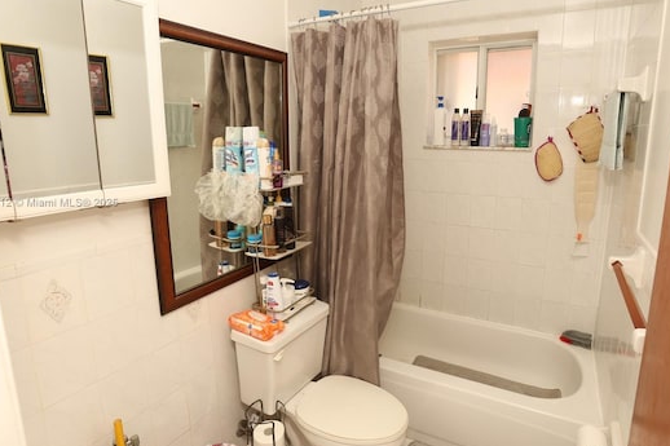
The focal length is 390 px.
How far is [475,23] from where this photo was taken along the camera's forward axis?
211 cm

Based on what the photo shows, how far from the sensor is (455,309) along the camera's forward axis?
2500mm

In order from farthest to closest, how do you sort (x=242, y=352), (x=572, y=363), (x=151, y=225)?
1. (x=572, y=363)
2. (x=242, y=352)
3. (x=151, y=225)

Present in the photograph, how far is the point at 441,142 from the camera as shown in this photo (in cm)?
236

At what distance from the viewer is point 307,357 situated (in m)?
1.82

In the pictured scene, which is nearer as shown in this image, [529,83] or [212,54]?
[212,54]

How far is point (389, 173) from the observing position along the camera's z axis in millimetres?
1824

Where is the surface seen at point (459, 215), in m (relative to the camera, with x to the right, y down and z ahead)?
(0.78, -0.05, 2.35)

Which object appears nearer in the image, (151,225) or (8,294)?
(8,294)

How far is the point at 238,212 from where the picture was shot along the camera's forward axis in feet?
5.09

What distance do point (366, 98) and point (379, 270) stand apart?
0.81m

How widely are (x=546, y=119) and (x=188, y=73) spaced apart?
179cm

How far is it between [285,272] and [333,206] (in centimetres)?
44

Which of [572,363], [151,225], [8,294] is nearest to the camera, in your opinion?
[8,294]

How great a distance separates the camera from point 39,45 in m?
1.02

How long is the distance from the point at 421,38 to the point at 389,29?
2.48ft

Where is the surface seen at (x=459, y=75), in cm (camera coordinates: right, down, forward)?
(81, -96, 241)

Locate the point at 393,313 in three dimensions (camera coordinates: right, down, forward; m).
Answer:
(0.41, 0.61, 2.65)

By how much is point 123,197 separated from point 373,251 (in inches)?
39.2

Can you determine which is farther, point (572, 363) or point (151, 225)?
point (572, 363)

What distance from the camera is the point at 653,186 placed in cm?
100

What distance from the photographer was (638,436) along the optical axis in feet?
2.36

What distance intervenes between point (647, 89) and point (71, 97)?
1.68 metres
